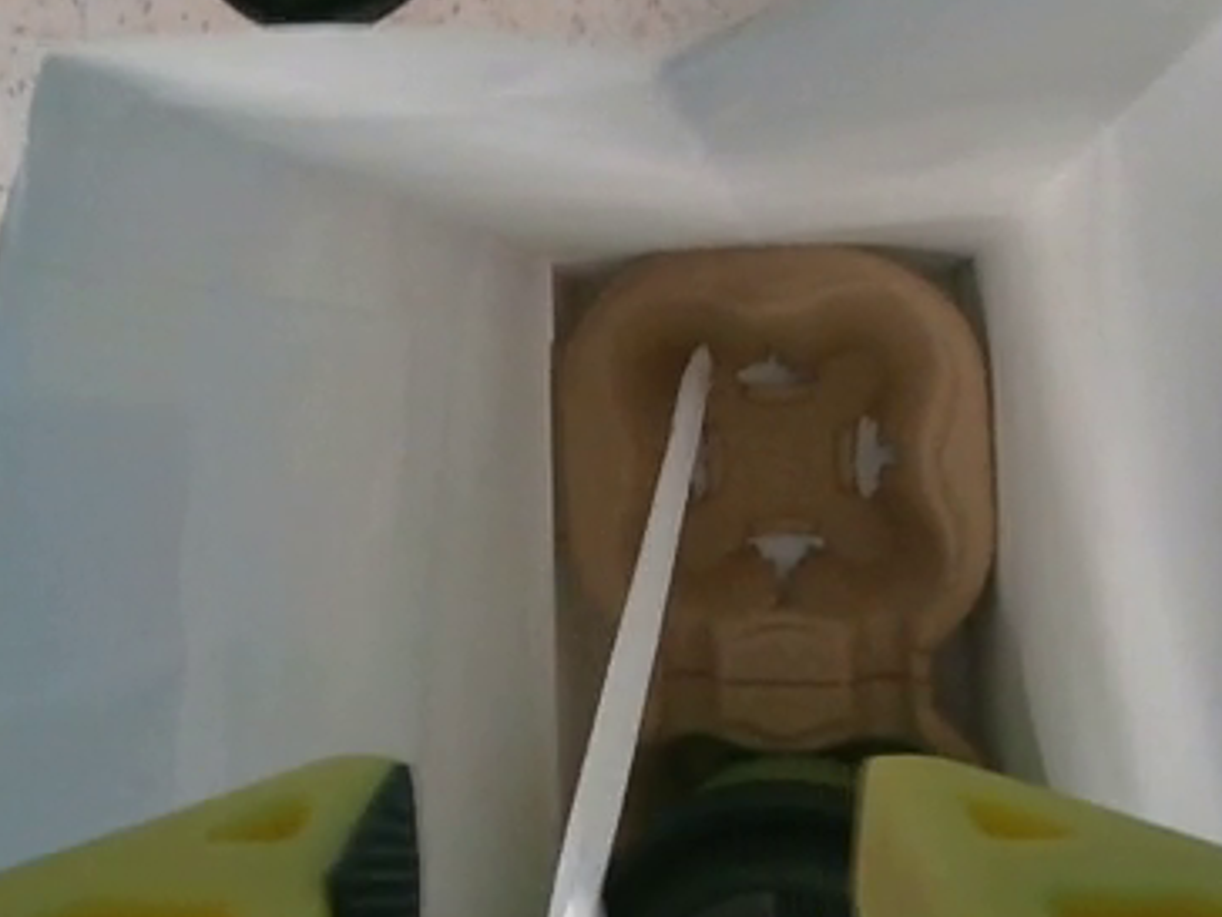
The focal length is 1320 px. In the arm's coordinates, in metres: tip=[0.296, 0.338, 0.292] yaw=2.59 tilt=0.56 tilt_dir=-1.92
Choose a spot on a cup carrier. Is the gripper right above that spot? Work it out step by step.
Cup carrier: pixel (777, 488)
Spot straight below the gripper: (753, 548)
Gap right in the image ≈ 0.007 m
Gap up in the image ≈ 0.016 m
Image right, in the arm's axes = (cos(yaw), sin(yaw)) = (cos(2.59), sin(2.59)) = (-0.852, 0.524)
Image up, in the arm's axes = (-sin(yaw), cos(yaw)) = (-0.524, -0.852)
Move = gap right × image right + gap up × image up = 0.007 × (-0.852, 0.524) + 0.016 × (-0.524, -0.852) = (-0.014, -0.010) m
Target = tip + move = (0.296, 0.338) + (-0.014, -0.010) = (0.282, 0.328) m
Distance to move = √((-0.014)² + (-0.010)²) = 0.017 m
Lined up (within 0.02 m)? 0.017 < 0.02, so yes
